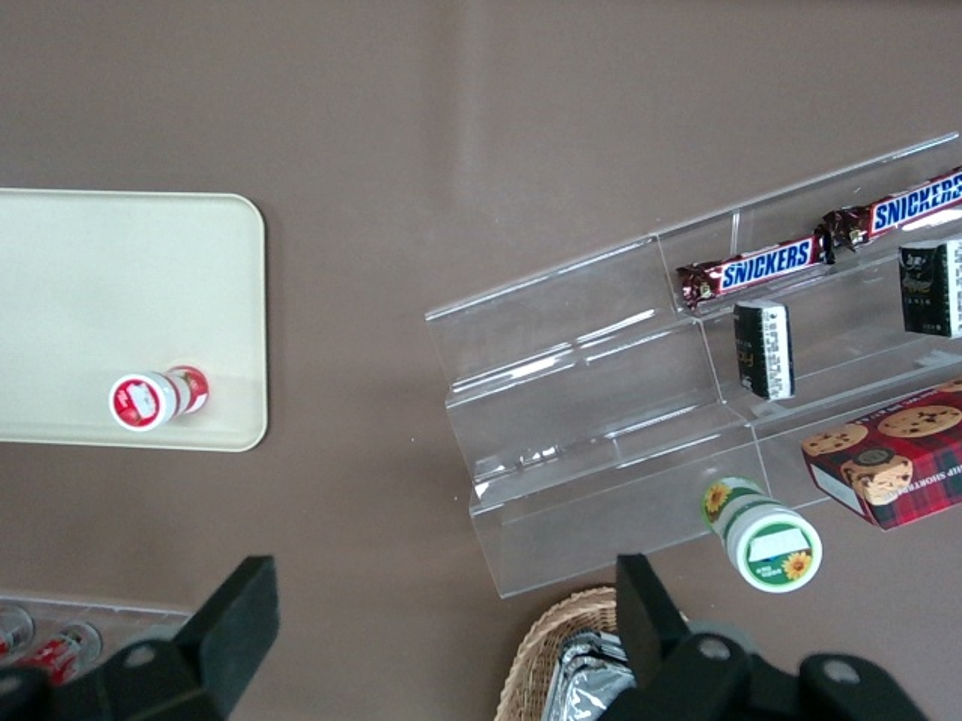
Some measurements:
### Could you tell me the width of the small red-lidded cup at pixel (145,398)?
45 mm.

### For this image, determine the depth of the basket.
569 mm.

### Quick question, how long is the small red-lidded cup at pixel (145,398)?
88 mm.

